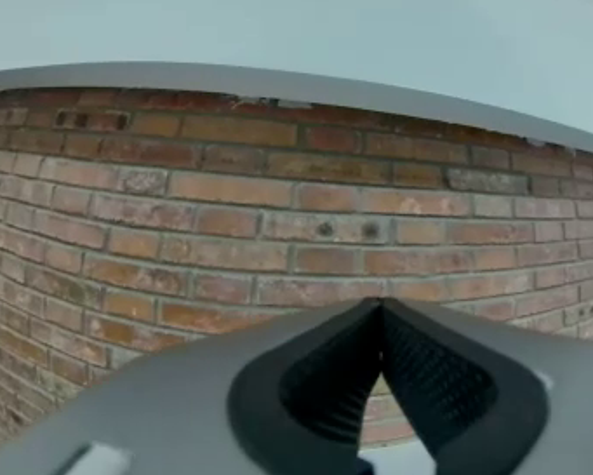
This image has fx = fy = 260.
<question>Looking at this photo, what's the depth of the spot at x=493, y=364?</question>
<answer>53 mm.</answer>
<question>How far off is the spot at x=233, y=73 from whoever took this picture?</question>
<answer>362 mm.</answer>
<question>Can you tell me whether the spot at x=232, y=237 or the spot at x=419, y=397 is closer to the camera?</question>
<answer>The spot at x=419, y=397.</answer>
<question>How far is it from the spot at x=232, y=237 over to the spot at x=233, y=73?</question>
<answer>269 mm.</answer>
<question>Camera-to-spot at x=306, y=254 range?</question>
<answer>474 mm.</answer>
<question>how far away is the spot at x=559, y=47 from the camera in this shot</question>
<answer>291 mm.</answer>
